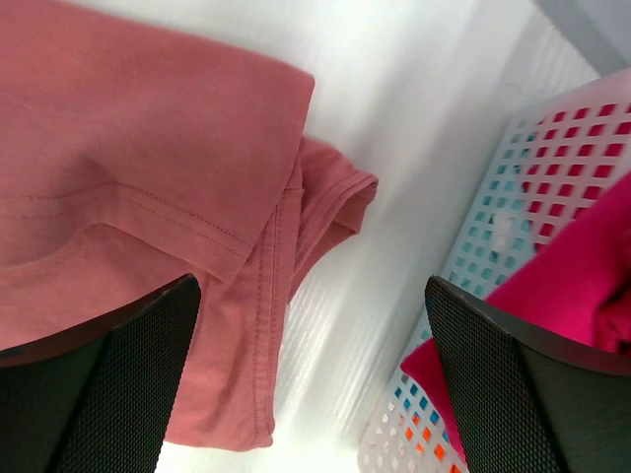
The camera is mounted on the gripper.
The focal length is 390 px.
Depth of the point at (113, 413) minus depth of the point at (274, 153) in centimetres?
-8.7 cm
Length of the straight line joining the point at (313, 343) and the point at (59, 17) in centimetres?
20.4 cm
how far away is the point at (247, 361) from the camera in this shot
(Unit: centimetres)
18.3 cm
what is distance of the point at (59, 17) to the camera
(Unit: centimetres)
15.1 cm
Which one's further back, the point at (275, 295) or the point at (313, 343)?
the point at (313, 343)
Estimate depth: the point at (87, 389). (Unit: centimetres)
7.7 cm
